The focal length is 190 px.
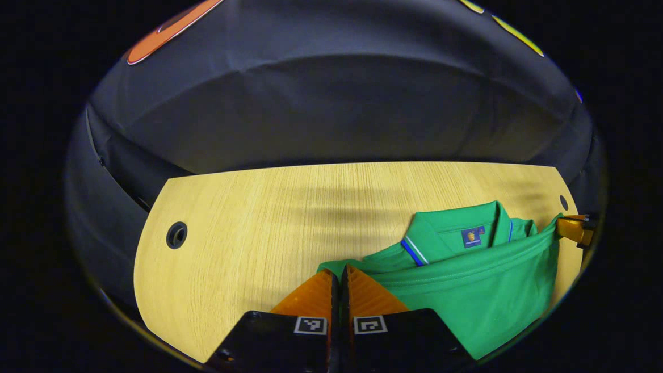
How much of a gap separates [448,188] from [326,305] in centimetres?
24.3

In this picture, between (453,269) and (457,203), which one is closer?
(453,269)

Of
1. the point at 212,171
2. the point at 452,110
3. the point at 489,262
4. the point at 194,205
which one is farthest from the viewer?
the point at 212,171

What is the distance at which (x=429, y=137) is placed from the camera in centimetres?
23.2

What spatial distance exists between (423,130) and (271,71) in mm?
216

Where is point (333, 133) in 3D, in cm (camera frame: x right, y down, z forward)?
(0.2, -8.2, 23.9)

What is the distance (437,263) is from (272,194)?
0.232 meters

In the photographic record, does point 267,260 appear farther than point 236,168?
No

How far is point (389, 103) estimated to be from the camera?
19.4 centimetres

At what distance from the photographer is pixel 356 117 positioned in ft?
0.705

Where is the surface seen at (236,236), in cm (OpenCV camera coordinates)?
(-12.5, 7.2, 20.5)

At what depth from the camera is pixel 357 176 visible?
26.1 centimetres

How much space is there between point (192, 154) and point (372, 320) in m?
0.360

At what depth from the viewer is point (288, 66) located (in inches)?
6.15

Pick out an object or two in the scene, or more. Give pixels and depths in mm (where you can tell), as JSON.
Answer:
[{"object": "collar", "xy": [434, 236], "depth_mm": 174}, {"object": "wooden table", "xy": [252, 225], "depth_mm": 216}, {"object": "green shirt", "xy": [479, 293]}]

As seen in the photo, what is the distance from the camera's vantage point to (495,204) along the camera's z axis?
0.184 m

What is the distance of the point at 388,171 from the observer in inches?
10.32

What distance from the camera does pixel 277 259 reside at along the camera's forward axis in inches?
7.15
